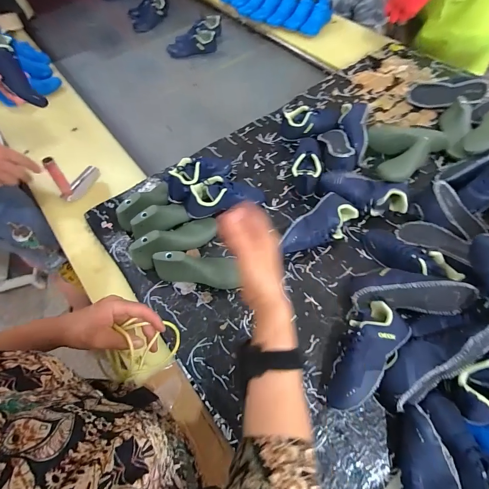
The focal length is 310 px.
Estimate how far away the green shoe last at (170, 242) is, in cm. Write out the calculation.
Edge pixels: (131, 258), (215, 221)
True size across the view ≈ 20.5 cm
Size in pixels = sqrt((215 - 131)^2 + (258 - 221)^2) = 92 px
Depth = focal length * true size / size in pixels = 310 * 20.5 / 92 = 69.1 cm
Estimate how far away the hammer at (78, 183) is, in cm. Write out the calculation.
Edge pixels: (41, 163), (100, 175)
True size across the view ≈ 15.2 cm
Size in pixels = sqrt((100 - 41)^2 + (175 - 163)^2) = 60 px
Depth = focal length * true size / size in pixels = 310 * 15.2 / 60 = 78.5 cm
